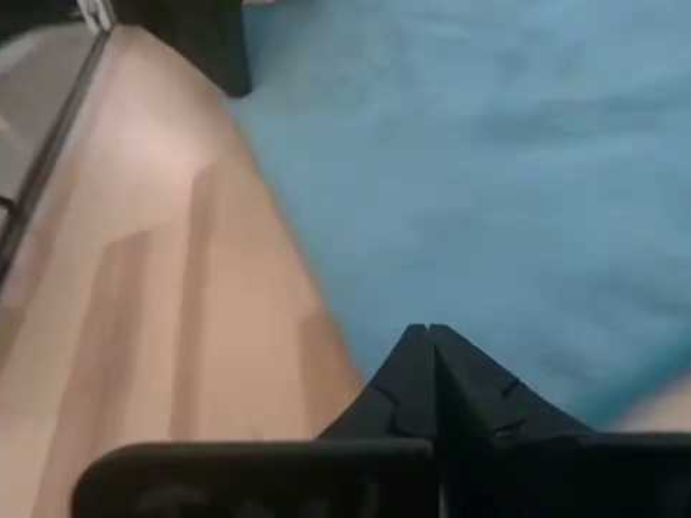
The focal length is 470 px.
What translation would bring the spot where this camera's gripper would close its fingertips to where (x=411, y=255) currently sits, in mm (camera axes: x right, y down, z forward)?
(2, -20, 39)

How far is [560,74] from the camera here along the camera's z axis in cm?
17.1

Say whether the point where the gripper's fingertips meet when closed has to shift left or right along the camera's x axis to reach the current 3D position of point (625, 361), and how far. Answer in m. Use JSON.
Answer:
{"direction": "right", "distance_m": 0.047}

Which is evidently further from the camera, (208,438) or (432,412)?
(208,438)

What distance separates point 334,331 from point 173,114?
19.0 cm

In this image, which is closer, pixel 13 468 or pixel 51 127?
pixel 13 468

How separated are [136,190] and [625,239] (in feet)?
0.692

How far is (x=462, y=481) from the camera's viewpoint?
0.075m

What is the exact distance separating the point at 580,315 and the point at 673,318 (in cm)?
2.1

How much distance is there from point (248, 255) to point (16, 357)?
0.100 meters

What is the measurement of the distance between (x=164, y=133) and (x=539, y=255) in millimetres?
212

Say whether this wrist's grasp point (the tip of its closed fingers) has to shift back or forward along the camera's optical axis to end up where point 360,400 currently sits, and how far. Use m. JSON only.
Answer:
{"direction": "back", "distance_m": 0.039}

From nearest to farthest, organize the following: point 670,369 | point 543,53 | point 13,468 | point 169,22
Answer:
point 670,369, point 13,468, point 543,53, point 169,22

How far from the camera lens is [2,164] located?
0.310 m

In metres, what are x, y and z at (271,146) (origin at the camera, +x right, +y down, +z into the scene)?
(-0.033, -0.050, 0.212)

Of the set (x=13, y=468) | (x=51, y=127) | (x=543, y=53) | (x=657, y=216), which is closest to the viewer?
(x=657, y=216)

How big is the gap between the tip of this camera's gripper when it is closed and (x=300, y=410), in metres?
0.043

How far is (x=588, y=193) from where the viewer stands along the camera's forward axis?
0.445 ft

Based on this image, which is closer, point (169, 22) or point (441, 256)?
point (441, 256)

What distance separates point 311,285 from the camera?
0.155 m

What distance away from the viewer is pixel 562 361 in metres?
0.110

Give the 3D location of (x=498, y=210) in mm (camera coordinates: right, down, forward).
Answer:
(48, -15, 144)

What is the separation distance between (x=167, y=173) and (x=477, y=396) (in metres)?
0.204

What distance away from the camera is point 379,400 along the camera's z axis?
68mm

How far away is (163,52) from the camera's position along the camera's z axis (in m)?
0.337

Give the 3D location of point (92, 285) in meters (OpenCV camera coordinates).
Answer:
(-0.103, 0.011, 0.199)

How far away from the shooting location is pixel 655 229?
0.121 meters
